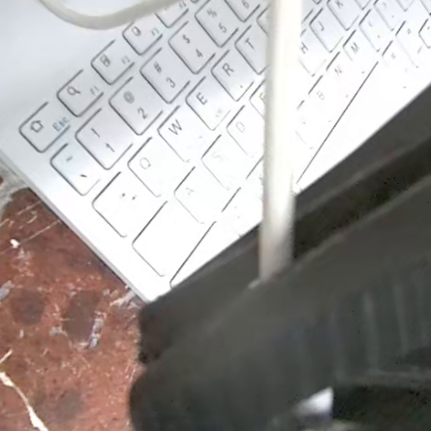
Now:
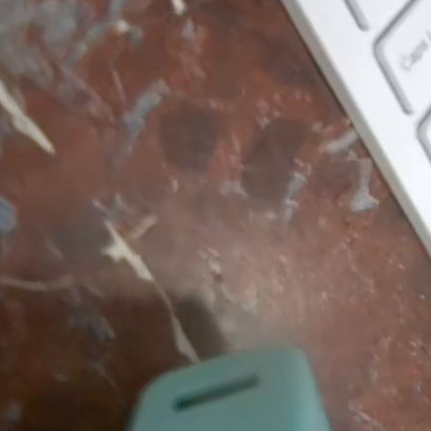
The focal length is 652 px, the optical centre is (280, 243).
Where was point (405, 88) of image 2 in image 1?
[156, 264]
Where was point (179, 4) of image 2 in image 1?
[15, 243]
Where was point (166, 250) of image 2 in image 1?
[20, 368]
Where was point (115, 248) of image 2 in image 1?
out of view
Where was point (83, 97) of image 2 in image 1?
out of view
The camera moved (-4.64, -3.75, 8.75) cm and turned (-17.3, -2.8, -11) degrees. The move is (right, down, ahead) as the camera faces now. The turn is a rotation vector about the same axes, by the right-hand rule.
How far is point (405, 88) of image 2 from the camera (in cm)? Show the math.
In image 1: (156, 264)
Lens distortion: small, but non-square pixels can throw off triangulation
Depth ≈ 11.6 cm
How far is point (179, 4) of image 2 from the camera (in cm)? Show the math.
In image 1: (15, 243)
Lens distortion: small, but non-square pixels can throw off triangulation
Depth ≈ 9.4 cm
